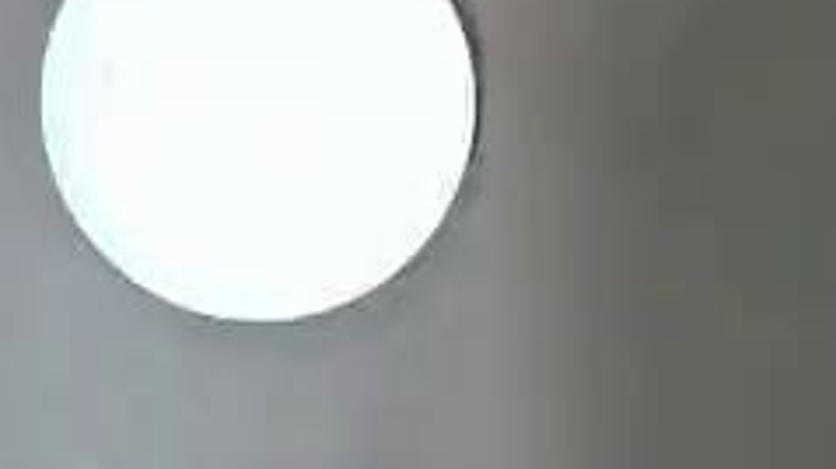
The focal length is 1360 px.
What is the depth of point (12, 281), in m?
0.610
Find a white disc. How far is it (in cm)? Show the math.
Location: (257, 68)
Opposite edges: (43, 101), (473, 101)
Size in the image = 473 - 43 = 430 px
Actual size ~ 18.7 cm
Depth = focal length * actual size / size in the image = 1360 * 18.7 / 430 = 59.1 cm
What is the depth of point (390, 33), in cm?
58.8
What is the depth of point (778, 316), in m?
0.597
